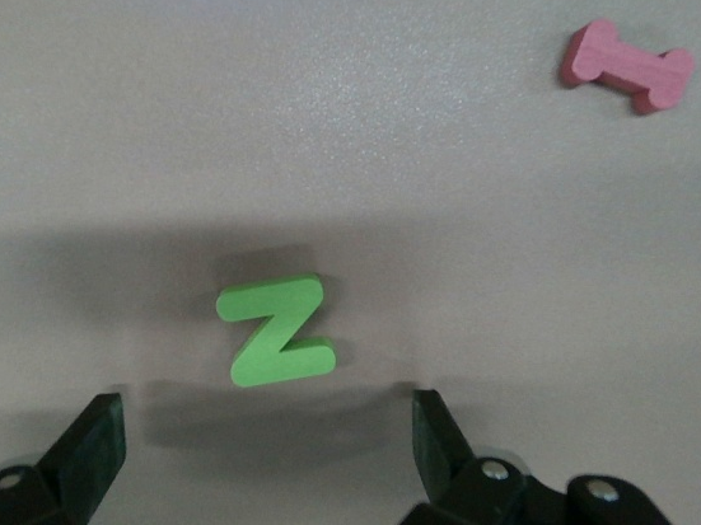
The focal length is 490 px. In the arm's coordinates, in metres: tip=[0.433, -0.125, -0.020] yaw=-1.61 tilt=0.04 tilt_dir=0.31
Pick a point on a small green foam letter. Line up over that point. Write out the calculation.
Small green foam letter: at (269, 359)
Going straight down, the gripper lands at: (269, 401)
Gap right in the image ~ 0.002 m
Gap up in the image ~ 0.021 m
Image right, in the arm's axes = (cos(yaw), sin(yaw)) = (cos(-1.61), sin(-1.61)) = (-0.039, -0.999)
Image up, in the arm's axes = (-sin(yaw), cos(yaw)) = (0.999, -0.039)
Move = gap right * image right + gap up * image up = 0.002 * (-0.039, -0.999) + 0.021 * (0.999, -0.039) = (0.021, -0.003) m
New position = tip + move = (0.433, -0.125) + (0.021, -0.003) = (0.454, -0.128) m
Length of the move = sqrt(0.021**2 + (-0.003)**2) = 0.021 m
Lined up before the move (within 0.02 m)? 0.021 >= 0.02, so no
